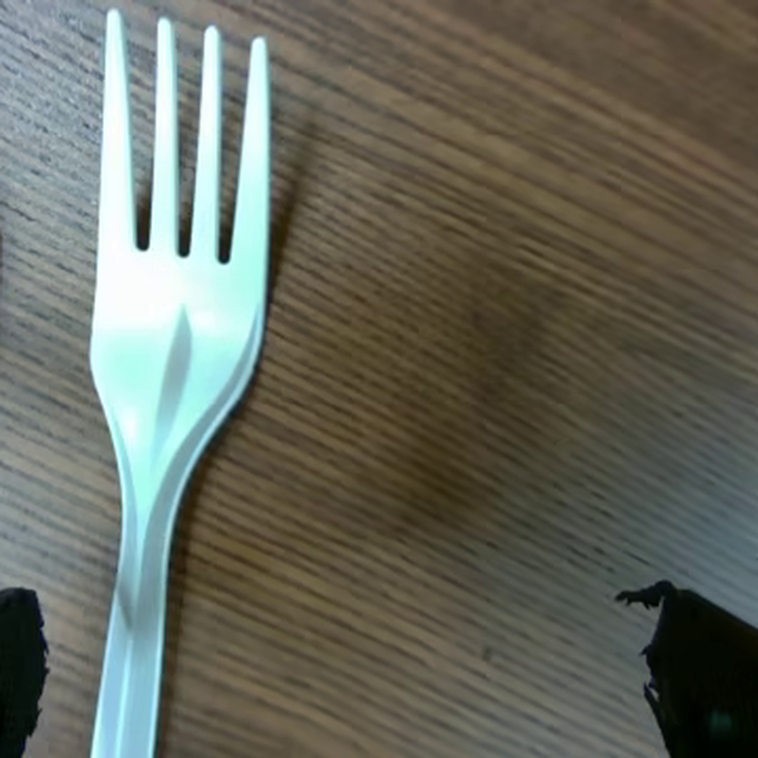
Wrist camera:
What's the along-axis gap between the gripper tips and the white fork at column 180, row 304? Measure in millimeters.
approximately 35 millimeters
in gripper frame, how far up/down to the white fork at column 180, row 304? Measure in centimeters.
3.4 centimeters up
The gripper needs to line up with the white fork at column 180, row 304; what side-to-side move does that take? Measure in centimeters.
2.8 centimeters to the left
